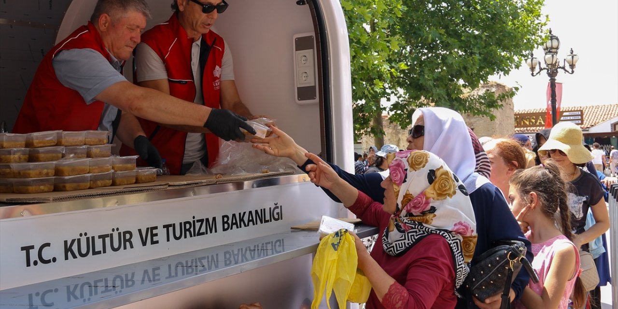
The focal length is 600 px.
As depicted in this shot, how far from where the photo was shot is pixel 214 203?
2.64 m

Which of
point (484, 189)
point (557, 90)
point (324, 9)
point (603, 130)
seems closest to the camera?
point (484, 189)

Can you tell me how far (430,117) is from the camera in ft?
10.1

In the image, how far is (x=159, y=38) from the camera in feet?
11.7

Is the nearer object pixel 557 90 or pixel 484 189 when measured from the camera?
pixel 484 189

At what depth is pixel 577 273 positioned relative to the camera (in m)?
3.46

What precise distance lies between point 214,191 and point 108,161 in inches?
18.3

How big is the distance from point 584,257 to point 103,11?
12.2 feet

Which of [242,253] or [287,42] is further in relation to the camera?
[287,42]

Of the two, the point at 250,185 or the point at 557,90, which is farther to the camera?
the point at 557,90

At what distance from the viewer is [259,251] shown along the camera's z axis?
8.14ft

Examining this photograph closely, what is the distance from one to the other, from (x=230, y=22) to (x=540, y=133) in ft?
13.5

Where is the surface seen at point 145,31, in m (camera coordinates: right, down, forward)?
(-1.09, -0.82, 4.00)

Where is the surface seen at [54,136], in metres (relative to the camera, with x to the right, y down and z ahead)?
(-1.04, -0.07, 2.46)

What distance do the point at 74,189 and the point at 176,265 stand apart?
547 mm

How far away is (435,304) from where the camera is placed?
2.62 metres

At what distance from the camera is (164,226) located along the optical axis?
7.89 feet

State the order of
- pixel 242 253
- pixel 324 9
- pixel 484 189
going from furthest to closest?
pixel 324 9
pixel 484 189
pixel 242 253

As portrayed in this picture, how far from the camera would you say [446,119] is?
3.04m

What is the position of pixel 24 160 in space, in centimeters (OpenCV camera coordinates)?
(-112, 2, 237)

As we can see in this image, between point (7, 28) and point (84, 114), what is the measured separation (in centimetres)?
138

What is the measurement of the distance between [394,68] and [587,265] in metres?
10.6

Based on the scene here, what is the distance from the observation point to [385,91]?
14.4m
